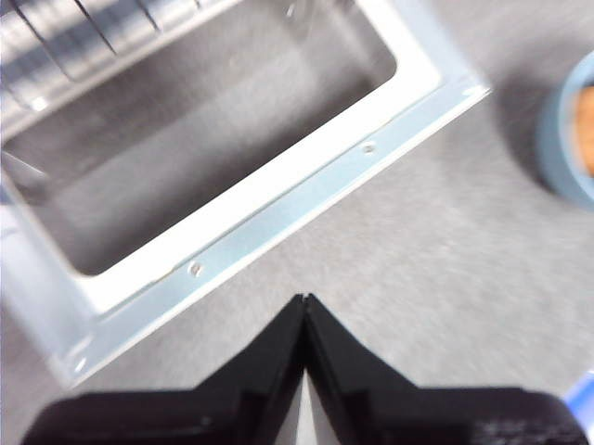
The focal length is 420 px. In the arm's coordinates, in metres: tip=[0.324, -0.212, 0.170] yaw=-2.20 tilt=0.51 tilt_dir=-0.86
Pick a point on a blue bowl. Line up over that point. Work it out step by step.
Blue bowl: at (561, 166)
Going straight down, the gripper lands at: (276, 301)
Gap right in the picture ≈ 0.188 m
Gap up in the picture ≈ 0.089 m
Picture right, in the arm's axes = (cos(yaw), sin(yaw)) = (cos(-2.20), sin(-2.20)) = (-0.589, -0.808)
Picture up, in the arm's axes = (-sin(yaw), cos(yaw)) = (0.808, -0.589)
Move = gap right × picture right + gap up × picture up = 0.188 × (-0.589, -0.808) + 0.089 × (0.808, -0.589) = (-0.039, -0.204) m
Goal = tip + move = (0.324, -0.212) + (-0.039, -0.204) = (0.285, -0.416) m
Distance to move = √((-0.039)² + (-0.204)²) = 0.208 m
Lined up before moving (within 0.02 m)? 0.208 ≥ 0.02, so no
